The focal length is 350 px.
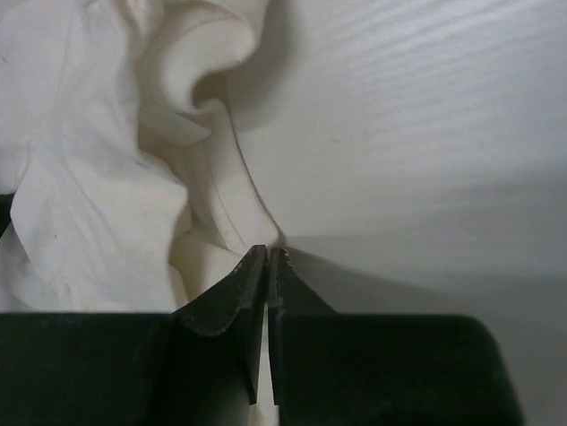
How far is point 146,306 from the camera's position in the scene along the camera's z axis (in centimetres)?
19.2

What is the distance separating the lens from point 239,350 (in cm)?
7.4

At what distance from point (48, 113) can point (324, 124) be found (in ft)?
0.693

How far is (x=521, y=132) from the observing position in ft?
0.302

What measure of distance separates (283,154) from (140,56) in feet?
0.207

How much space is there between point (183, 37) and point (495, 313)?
0.453 feet

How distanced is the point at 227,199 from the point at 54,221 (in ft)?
0.538

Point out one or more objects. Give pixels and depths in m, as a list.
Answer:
- white t-shirt (96, 186): 0.175 m

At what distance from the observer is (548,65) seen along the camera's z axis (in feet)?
0.283

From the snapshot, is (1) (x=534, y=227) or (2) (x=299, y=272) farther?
(2) (x=299, y=272)

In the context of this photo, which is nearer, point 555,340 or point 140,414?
point 140,414

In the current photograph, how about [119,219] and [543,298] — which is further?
[119,219]

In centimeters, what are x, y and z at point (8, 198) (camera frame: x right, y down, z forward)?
(-26.2, -1.4, 33.1)

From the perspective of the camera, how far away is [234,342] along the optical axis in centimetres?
6.6

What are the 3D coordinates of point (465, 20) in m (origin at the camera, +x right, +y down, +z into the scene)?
(0.049, -0.052, 0.094)

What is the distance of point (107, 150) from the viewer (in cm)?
15.6

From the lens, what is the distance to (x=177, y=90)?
0.418ft

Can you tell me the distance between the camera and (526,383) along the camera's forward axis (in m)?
0.105
